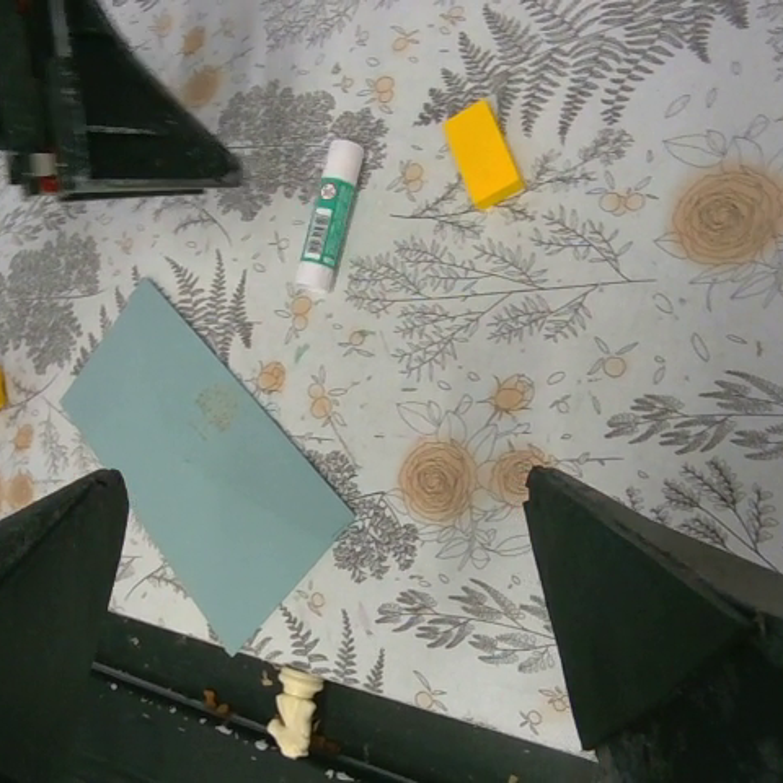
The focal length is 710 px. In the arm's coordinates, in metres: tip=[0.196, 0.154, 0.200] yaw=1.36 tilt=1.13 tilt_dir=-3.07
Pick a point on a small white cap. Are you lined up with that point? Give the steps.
Small white cap: at (314, 278)
Where the gripper would land if lowered straight down: (555, 506)
Offset right in the picture ≈ -0.120 m
Offset up in the picture ≈ 0.126 m
Picture right, in the arm's axes = (cos(yaw), sin(yaw)) = (cos(1.36), sin(1.36)) = (0.209, 0.978)
Picture up, in the arm's axes = (-sin(yaw), cos(yaw)) = (-0.978, 0.209)
Move = offset right * picture right + offset up * picture up = -0.120 * (0.209, 0.978) + 0.126 * (-0.978, 0.209) = (-0.148, -0.091) m
Target = tip + move = (0.196, 0.154) + (-0.148, -0.091) = (0.048, 0.063) m
Distance to move = sqrt((-0.148)^2 + (-0.091)^2) = 0.174 m
Lined up (within 0.02 m)? 0.174 >= 0.02, so no
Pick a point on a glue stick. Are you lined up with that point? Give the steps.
Glue stick: at (328, 227)
Where the gripper would land if lowered straight down: (555, 506)
Offset right in the picture ≈ -0.108 m
Offset up in the picture ≈ 0.152 m
Picture right, in the arm's axes = (cos(yaw), sin(yaw)) = (cos(1.36), sin(1.36)) = (0.209, 0.978)
Picture up, in the arm's axes = (-sin(yaw), cos(yaw)) = (-0.978, 0.209)
Move = offset right * picture right + offset up * picture up = -0.108 * (0.209, 0.978) + 0.152 * (-0.978, 0.209) = (-0.171, -0.074) m
Target = tip + move = (0.196, 0.154) + (-0.171, -0.074) = (0.025, 0.080) m
Distance to move = sqrt((-0.171)^2 + (-0.074)^2) = 0.186 m
Lined up (within 0.02 m)? 0.186 >= 0.02, so no
